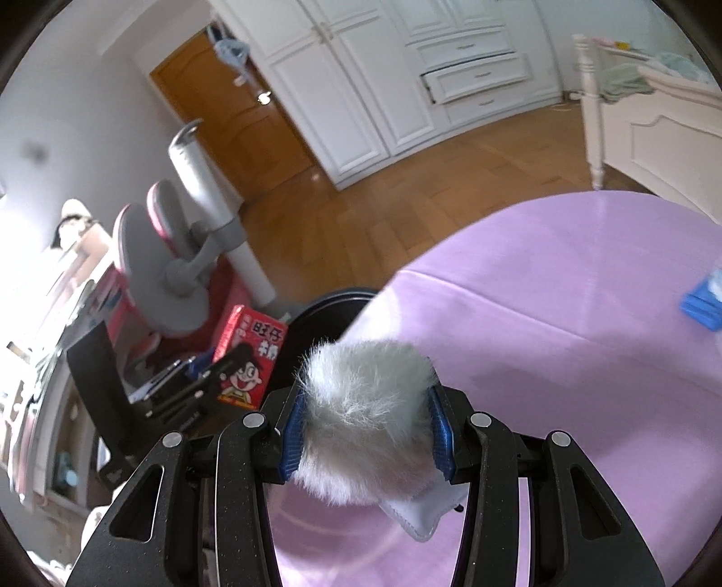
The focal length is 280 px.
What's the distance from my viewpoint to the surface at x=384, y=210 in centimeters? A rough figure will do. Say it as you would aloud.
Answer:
one hundred forty-one centimetres
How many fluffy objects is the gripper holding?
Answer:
Just one.
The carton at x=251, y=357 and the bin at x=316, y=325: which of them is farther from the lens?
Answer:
the bin
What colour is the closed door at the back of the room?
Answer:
The door is brown.
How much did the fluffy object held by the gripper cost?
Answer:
I can't tell its price from the photo.
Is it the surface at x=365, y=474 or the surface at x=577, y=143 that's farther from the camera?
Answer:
the surface at x=577, y=143
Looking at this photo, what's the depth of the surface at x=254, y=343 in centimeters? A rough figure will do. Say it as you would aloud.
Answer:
twenty-three centimetres
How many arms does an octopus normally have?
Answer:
An octopus normally has eight arms.
